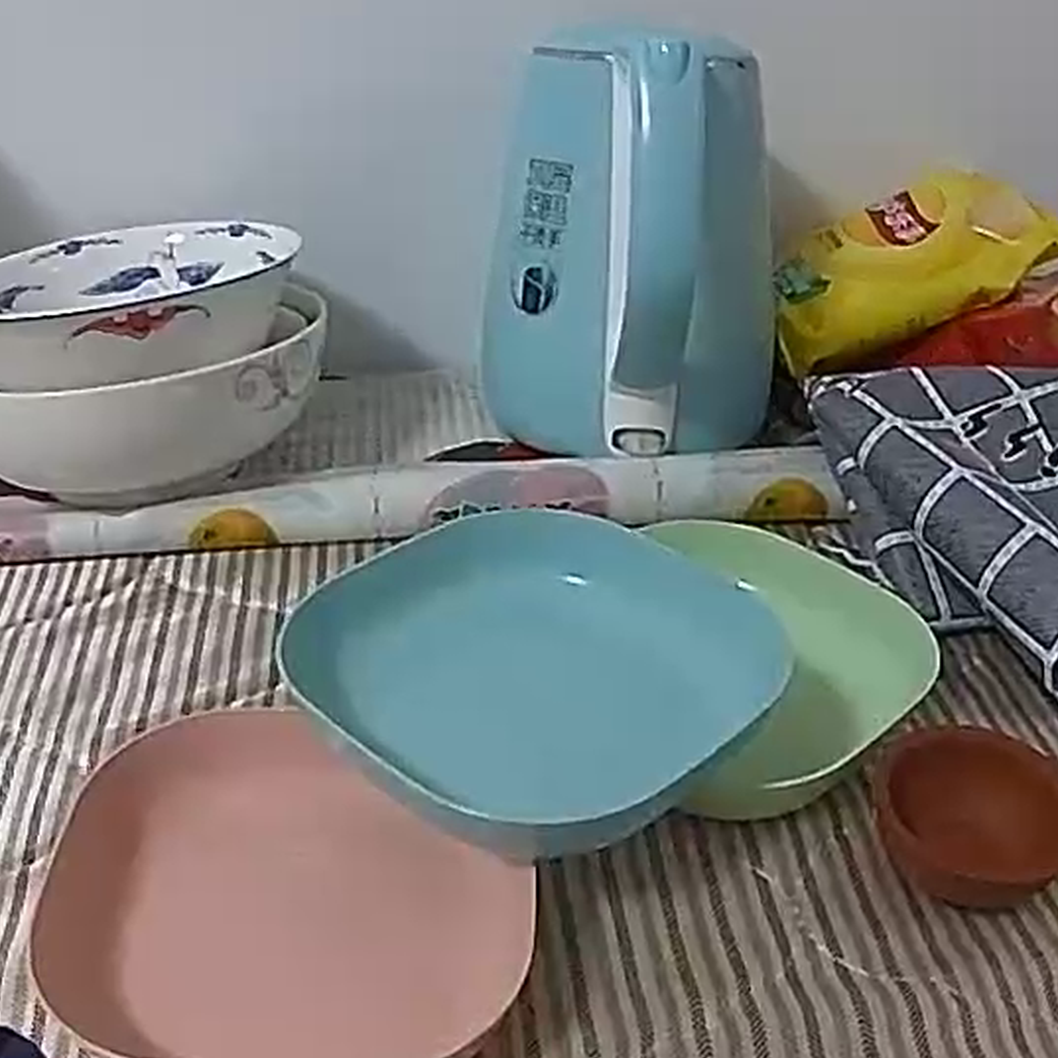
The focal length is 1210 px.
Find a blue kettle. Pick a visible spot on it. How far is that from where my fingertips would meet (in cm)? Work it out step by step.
Where the fingertips would meet: at (562, 1007), depth: about 13.1 cm
Blue kettle: at (633, 215), depth: about 46.0 cm
Forward = object depth - fingertip depth = 46.0 - 13.1 = 32.9 cm
Right of the fingertips: about 2.8 cm
Down from the fingertips: about -22.6 cm
Total distance = sqrt(forward^2 + right^2 + down^2) = sqrt(32.9^2 + 2.8^2 + (-22.6)^2) = 40.0 cm
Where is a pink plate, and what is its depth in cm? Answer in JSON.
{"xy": [249, 919], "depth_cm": 35.6}
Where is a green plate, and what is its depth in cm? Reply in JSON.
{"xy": [861, 651], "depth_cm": 46.0}
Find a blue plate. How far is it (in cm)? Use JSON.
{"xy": [534, 668], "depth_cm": 40.3}
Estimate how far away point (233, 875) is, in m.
0.369
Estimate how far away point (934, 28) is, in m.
0.614
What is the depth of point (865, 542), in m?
0.516
